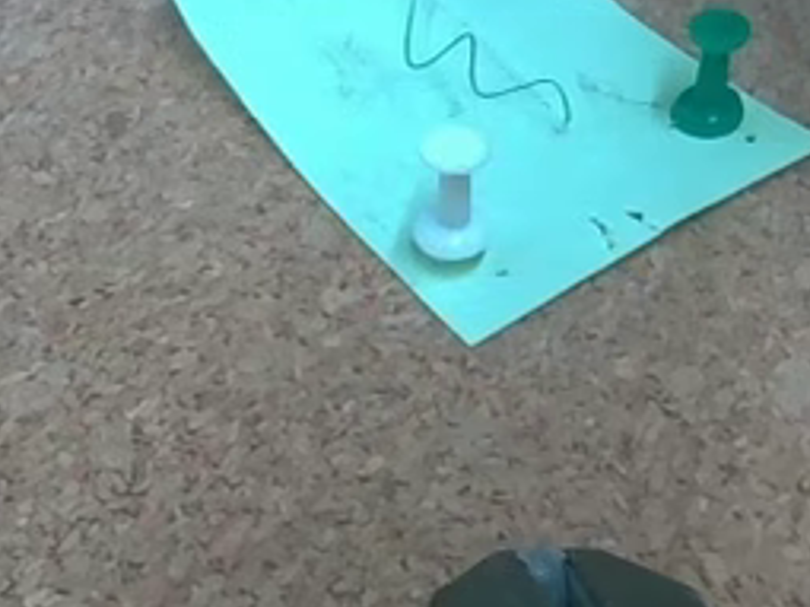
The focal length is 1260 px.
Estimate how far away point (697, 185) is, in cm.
13.9
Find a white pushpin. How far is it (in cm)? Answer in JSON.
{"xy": [455, 198], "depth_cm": 12.6}
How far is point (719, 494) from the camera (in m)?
0.114
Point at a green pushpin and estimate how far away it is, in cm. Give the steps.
Position in the image: (709, 74)
Opposite edges: (703, 138), (718, 9)
Size in pixels = sqrt((718 - 703)**2 + (138 - 9)**2) = 130 px
True size ~ 1.4 cm
Depth = focal length * true size / size in pixels = 1260 * 1.4 / 130 = 13.6 cm
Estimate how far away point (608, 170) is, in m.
0.141
